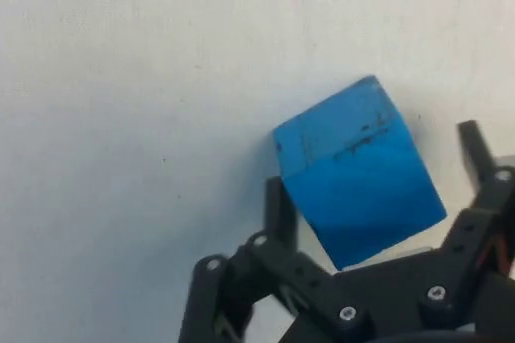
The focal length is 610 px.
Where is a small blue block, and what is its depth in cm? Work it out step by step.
Position in the image: (356, 177)
Edge pixels: (295, 203), (413, 144)
Span in pixels = √((413 - 295)² + (203 - 144)²) = 132 px
True span ≈ 4.5 cm
Distance = focal length · true span / span in pixels = 610 · 4.5 / 132 = 20.8 cm
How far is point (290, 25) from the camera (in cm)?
24.3
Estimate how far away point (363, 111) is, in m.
0.225
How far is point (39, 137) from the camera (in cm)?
26.0
